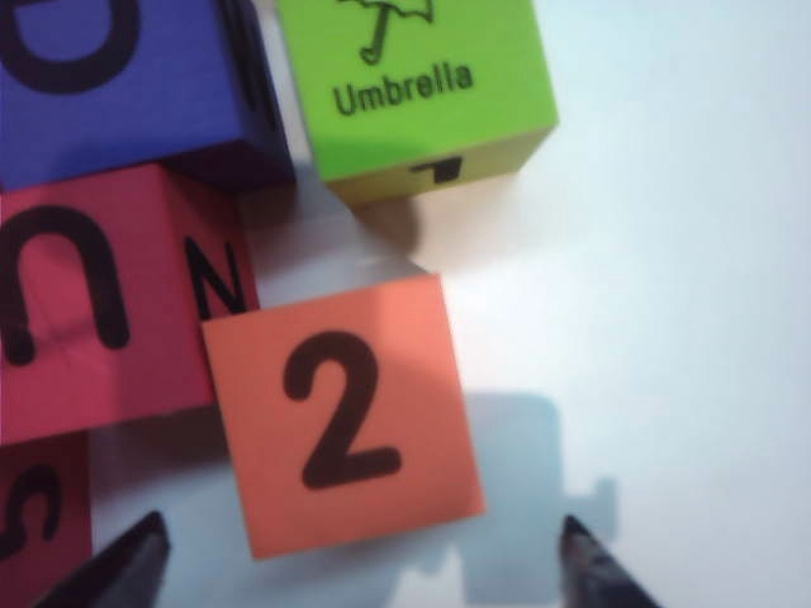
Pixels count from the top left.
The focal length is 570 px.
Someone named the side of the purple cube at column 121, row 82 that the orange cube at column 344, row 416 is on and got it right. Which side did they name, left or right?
right

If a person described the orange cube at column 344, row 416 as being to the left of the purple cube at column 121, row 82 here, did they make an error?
yes

